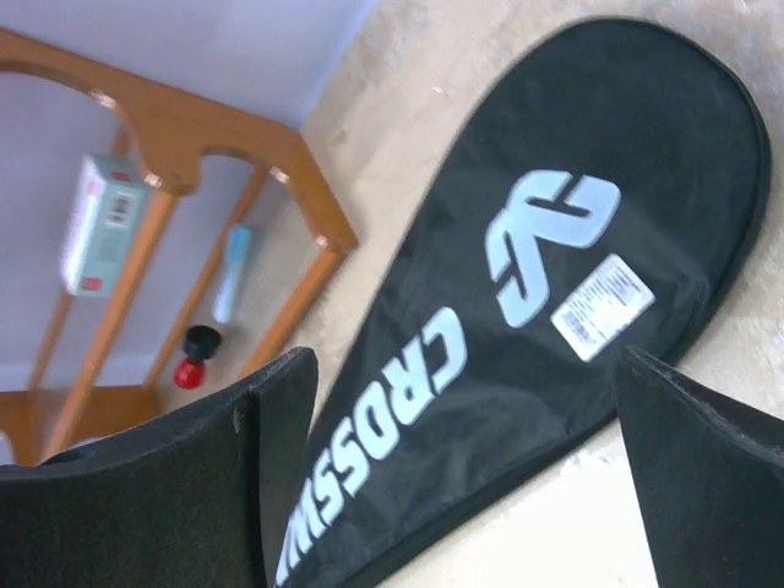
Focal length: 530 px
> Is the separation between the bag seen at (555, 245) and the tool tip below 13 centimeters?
No.
